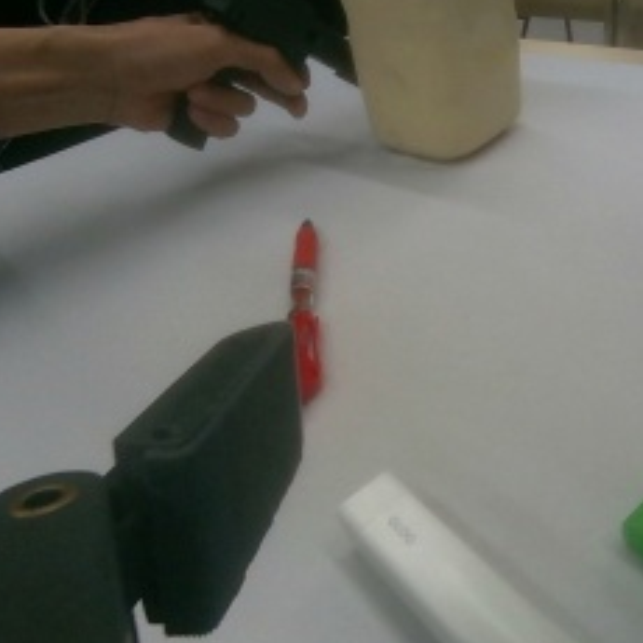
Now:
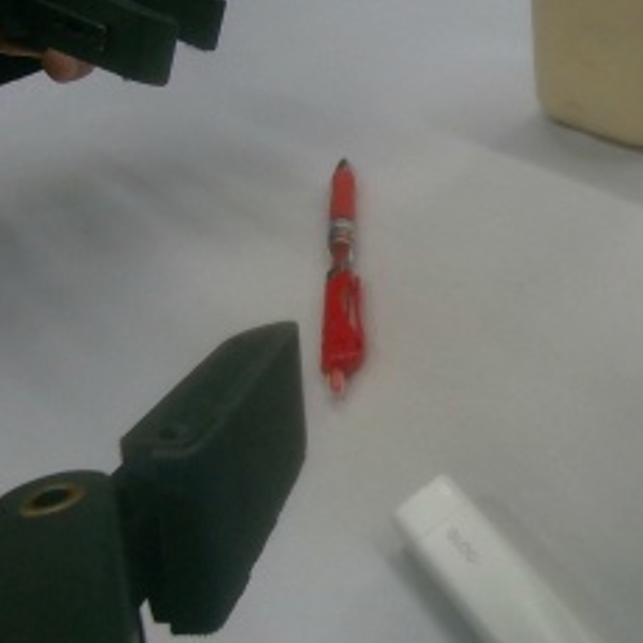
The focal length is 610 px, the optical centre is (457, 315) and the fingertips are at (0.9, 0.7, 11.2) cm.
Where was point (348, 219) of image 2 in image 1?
[309, 268]
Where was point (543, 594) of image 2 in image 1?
[485, 574]
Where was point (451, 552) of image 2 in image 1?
[392, 537]
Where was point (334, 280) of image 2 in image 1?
[293, 318]
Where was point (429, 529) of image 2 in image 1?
[371, 518]
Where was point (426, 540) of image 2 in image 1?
[368, 529]
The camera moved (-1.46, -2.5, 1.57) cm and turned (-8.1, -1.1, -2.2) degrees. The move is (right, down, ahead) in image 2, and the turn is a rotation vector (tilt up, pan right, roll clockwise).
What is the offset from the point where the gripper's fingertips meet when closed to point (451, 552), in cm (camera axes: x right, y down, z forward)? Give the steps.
Same point in image 1: (392, 537)
Lens distortion: small
With the camera's turn undone = (392, 537) rotated by (8.1, 1.1, 2.2) degrees = (400, 441)
Shift in y = 441 - 552 = -111 px
Pixels from centre = 441 - 315 = 126 px
Depth = (focal length * move down - pixels from centre * move ahead) / shift = (610 * (-2.5) - 126 * 1.57) / (-111) = (-1525 - 197.82) / (-111) = -1722.82 / (-111) = 15.5 cm
Right of the camera = (x - centre x) * depth / focal length = (451 - 457) * 15.5 / 610 = -0.2 cm
Down from the camera = (y - centre y) * depth / focal length = (552 - 315) * 15.5 / 610 = 6.0 cm
Offset = (right, down, depth) - fingertips = (-0.2, 6.0, 15.5) - (0.9, 0.7, 11.2) = (-1.1, 5.3, 4.3) cm
If I closed now, would that point be between the fingertips? no
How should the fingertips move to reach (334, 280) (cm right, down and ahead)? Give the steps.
Same point in image 1: (293, 318)
Lens distortion: small
With the camera's turn undone = (293, 318) rotated by (8.1, 1.1, 2.2) degrees = (306, 225)
Shift in y = 225 - 280 = -55 px
Pixels from centre = 225 - 315 = -90 px
Depth = (focal length * move down - pixels from centre * move ahead) / shift = (610 * (-2.5) - (-90) * 1.57) / (-55) = (-1525 - (-141.3)) / (-55) = -1383.7 / (-55) = 25.2 cm
Right of the camera = (x - centre x) * depth / focal length = (334 - 457) * 25.2 / 610 = -5.1 cm
Down from the camera = (y - centre y) * depth / focal length = (280 - 315) * 25.2 / 610 = -1.4 cm
Offset = (right, down, depth) - fingertips = (-5.1, -1.4, 25.2) - (0.9, 0.7, 11.2) = (-6.0, -2.1, 14.0) cm
If I closed now, would that point be between the fingertips? no
